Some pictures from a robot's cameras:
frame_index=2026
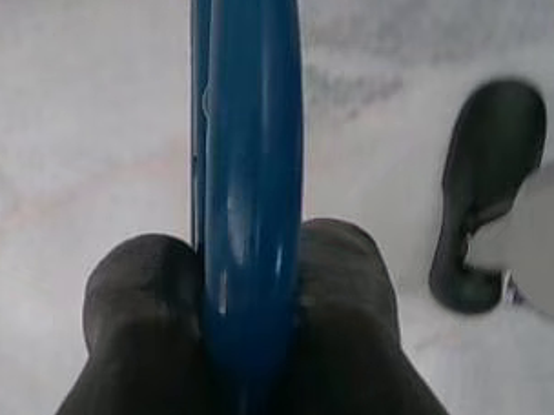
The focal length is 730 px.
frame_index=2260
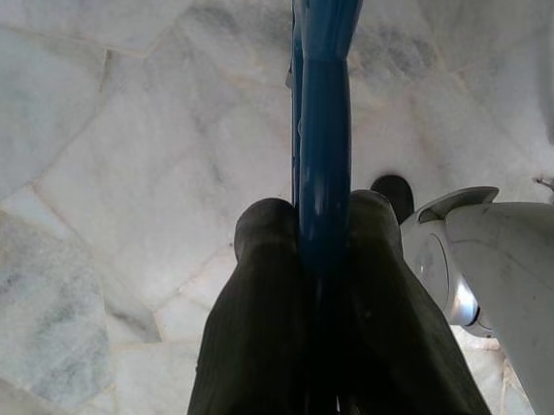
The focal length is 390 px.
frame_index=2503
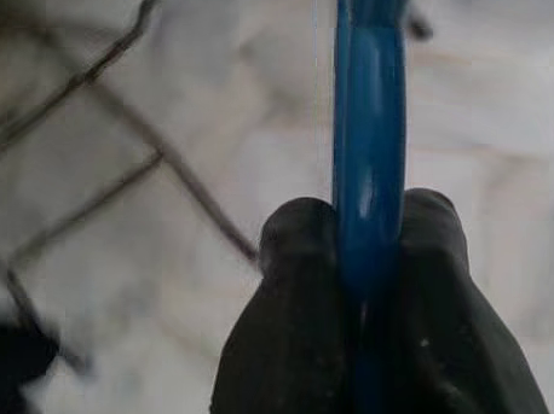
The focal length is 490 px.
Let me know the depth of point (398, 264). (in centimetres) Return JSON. {"answer_cm": 7.3}
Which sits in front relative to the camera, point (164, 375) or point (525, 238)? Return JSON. {"answer": "point (525, 238)"}
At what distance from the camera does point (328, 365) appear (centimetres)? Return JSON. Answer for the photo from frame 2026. {"answer_cm": 6.7}
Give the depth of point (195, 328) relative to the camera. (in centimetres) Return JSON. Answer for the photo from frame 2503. {"answer_cm": 83.8}
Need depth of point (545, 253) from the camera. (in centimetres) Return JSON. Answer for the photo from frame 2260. {"answer_cm": 18.6}
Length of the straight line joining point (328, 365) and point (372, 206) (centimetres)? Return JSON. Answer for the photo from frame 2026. {"answer_cm": 59.5}
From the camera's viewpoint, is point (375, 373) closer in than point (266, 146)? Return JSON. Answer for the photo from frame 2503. {"answer": true}
